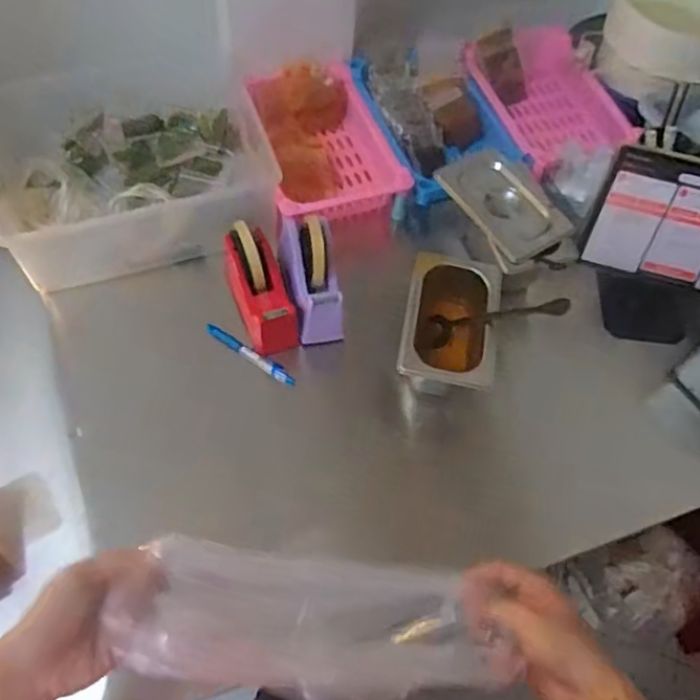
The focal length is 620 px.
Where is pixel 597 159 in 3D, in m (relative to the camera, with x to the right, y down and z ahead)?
(0.359, -0.276, 0.905)

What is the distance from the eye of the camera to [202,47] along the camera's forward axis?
978 millimetres

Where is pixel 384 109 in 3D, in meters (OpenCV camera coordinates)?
(0.054, -0.382, 0.991)

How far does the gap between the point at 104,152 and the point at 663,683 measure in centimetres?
147.5

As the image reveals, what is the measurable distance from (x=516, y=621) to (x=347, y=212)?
60.6 cm

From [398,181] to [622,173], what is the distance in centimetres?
30.2

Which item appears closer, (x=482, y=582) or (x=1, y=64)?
(x=482, y=582)

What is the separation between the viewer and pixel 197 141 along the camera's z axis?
97.3 cm

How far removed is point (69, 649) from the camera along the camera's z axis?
43.6 centimetres

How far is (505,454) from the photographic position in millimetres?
908

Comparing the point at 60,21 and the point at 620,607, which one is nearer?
the point at 60,21

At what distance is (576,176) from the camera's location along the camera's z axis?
0.907 meters

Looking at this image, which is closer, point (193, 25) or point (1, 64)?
point (1, 64)

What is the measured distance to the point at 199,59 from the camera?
0.984 metres

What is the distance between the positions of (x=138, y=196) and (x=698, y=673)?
5.166ft

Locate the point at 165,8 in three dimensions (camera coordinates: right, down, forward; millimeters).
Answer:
(-275, -506, 926)

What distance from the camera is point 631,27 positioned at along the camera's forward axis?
39.84 inches

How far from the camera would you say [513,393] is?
91.0 cm

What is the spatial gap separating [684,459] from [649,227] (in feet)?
1.032

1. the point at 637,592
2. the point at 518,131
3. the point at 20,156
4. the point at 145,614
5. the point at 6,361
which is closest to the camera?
the point at 145,614

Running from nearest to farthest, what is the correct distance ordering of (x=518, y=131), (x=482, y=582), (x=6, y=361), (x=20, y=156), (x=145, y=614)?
1. (x=145, y=614)
2. (x=482, y=582)
3. (x=6, y=361)
4. (x=20, y=156)
5. (x=518, y=131)

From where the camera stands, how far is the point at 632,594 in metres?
1.278

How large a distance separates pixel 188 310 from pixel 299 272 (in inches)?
7.86
